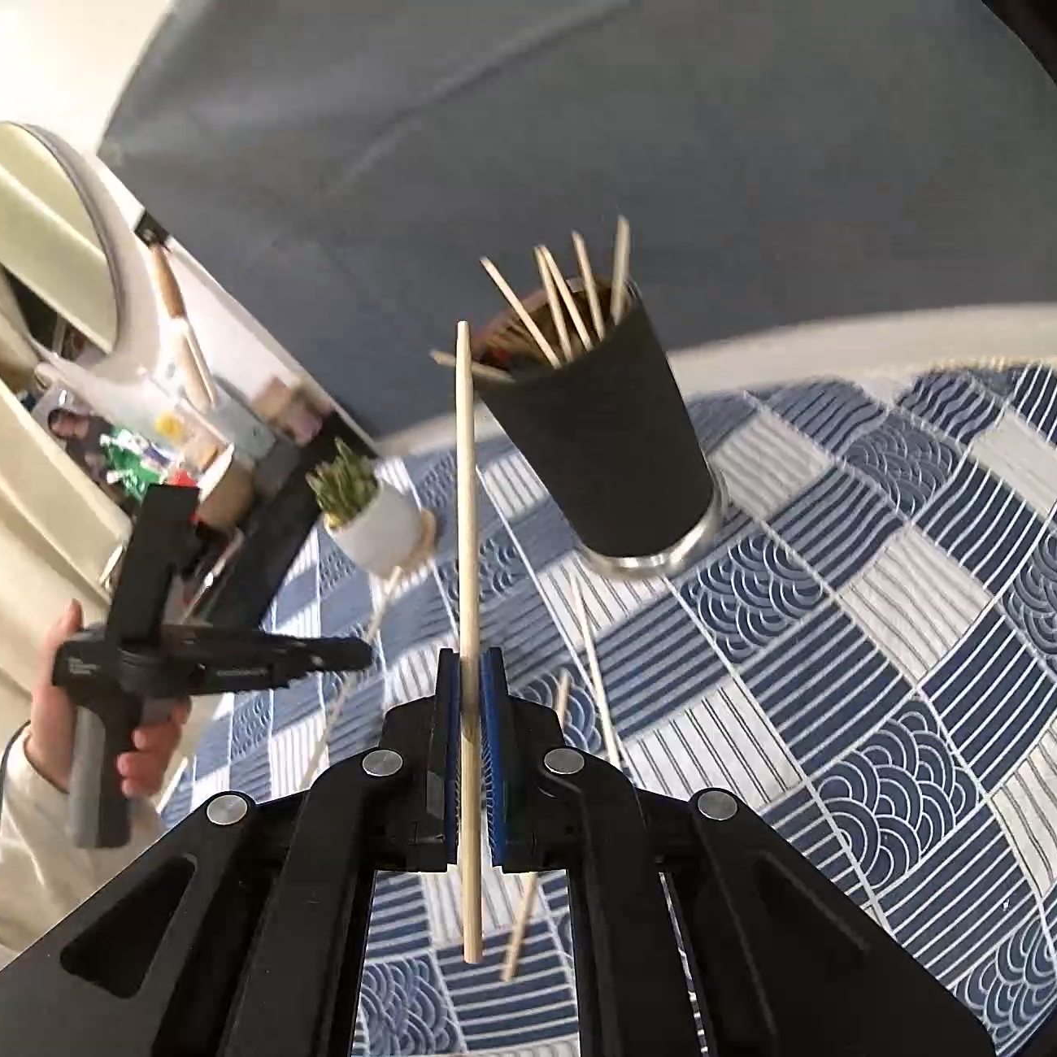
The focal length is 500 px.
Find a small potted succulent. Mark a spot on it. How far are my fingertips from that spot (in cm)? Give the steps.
Where the fingertips would meet: at (462, 681), depth ≈ 12.9 cm
Small potted succulent: at (376, 526), depth ≈ 43.2 cm
Ahead = object depth - fingertip depth = 43.2 - 12.9 = 30.3 cm
Right of the fingertips ≈ -7.2 cm
Down from the fingertips ≈ -5.1 cm
Distance = sqrt(ahead^2 + right^2 + down^2) = sqrt(30.3^2 + (-7.2)^2 + (-5.1)^2) = 31.6 cm
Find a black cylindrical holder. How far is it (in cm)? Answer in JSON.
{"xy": [602, 427], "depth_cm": 23.8}
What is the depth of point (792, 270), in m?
0.293
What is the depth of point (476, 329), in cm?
48.6
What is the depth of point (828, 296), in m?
0.293
